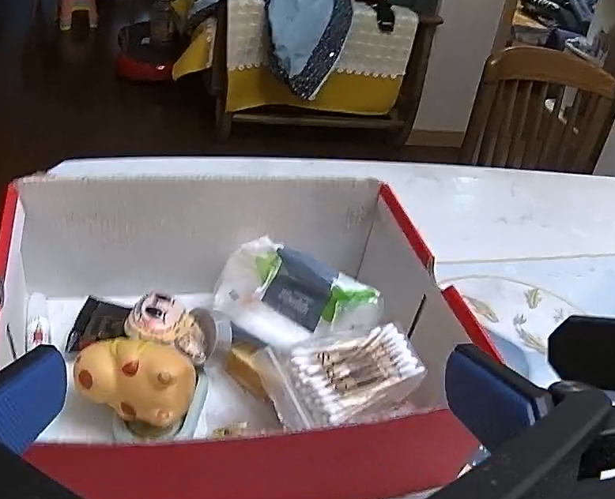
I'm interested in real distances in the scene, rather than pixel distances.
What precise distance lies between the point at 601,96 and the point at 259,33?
110.9cm

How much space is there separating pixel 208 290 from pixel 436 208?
298mm

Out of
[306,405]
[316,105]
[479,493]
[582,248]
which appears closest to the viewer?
[479,493]

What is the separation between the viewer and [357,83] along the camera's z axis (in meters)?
2.090

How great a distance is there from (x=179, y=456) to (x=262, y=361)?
121 mm

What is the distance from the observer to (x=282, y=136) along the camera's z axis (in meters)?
2.239

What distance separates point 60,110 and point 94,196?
2038mm

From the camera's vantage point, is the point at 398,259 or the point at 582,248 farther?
the point at 582,248

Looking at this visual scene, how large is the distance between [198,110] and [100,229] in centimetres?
202.9

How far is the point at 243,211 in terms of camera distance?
0.435 m

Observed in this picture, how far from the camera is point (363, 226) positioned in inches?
18.62

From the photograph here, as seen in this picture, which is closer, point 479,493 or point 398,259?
point 479,493

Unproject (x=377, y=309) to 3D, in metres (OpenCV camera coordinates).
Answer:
(0.046, 0.039, 0.385)

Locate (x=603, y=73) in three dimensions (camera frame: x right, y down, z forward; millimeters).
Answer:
(755, -429, 1314)

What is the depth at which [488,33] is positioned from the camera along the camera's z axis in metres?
2.258

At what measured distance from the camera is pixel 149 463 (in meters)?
0.249

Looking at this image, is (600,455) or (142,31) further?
(142,31)

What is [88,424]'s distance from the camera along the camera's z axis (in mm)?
350

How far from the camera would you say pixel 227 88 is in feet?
6.552

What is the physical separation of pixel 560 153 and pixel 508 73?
35.6cm

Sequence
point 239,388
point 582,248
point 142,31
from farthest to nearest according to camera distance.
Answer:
point 142,31 > point 582,248 > point 239,388

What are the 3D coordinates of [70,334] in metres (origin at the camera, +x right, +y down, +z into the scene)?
(-0.166, 0.062, 0.392)

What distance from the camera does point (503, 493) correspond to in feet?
0.224
